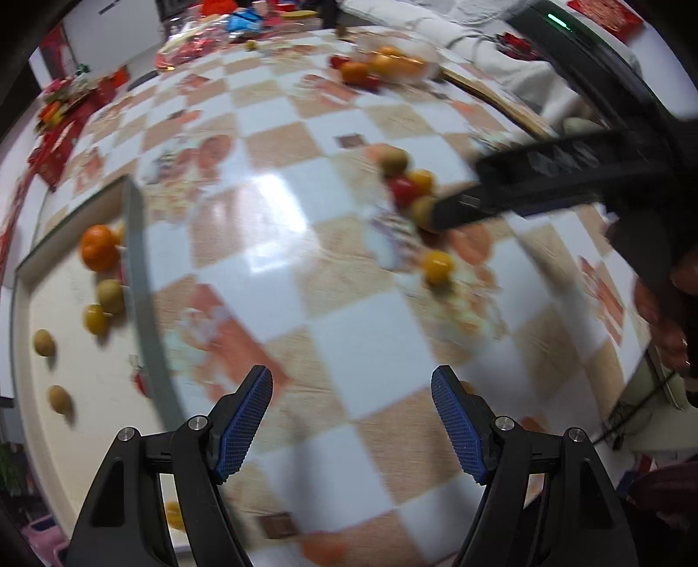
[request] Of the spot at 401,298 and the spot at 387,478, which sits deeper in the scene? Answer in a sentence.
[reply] Looking at the spot at 401,298 and the spot at 387,478, the one further back is the spot at 401,298.
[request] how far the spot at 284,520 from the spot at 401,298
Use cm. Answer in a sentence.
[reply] distance from the spot at 284,520 to the spot at 401,298 is roughly 16.8 centimetres
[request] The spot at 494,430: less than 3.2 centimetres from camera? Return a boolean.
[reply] False
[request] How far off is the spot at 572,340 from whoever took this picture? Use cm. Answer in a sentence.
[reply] The spot at 572,340 is at a depth of 17.4 centimetres.
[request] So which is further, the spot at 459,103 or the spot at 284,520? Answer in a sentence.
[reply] Of the two, the spot at 459,103 and the spot at 284,520, the farther is the spot at 459,103.
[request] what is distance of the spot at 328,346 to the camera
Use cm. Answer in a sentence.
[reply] The distance between the lens and the spot at 328,346 is 16.3 centimetres.
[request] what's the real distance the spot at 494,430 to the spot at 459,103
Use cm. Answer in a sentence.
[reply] The estimated distance from the spot at 459,103 to the spot at 494,430 is 37.4 centimetres.
